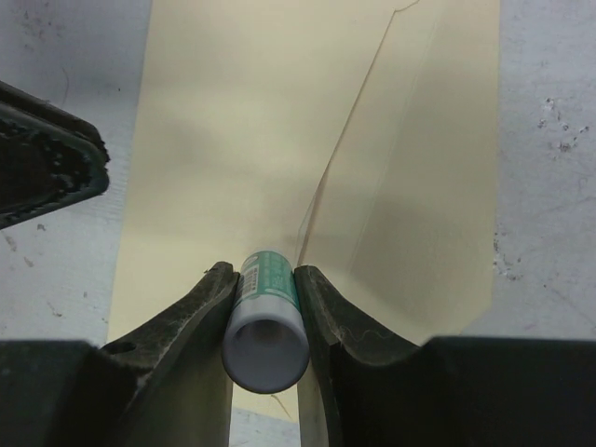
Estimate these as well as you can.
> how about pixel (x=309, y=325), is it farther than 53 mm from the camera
Yes
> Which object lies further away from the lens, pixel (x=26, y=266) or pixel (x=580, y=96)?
Pixel (x=26, y=266)
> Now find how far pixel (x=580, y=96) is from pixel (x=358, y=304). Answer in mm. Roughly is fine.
126 mm
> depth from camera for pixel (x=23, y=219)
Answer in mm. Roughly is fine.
91 mm
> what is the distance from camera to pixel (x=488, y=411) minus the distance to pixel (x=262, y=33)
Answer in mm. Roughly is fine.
-130 mm
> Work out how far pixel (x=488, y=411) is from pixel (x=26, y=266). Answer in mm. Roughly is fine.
231 mm
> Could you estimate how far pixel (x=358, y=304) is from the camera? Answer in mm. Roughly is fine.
198 mm
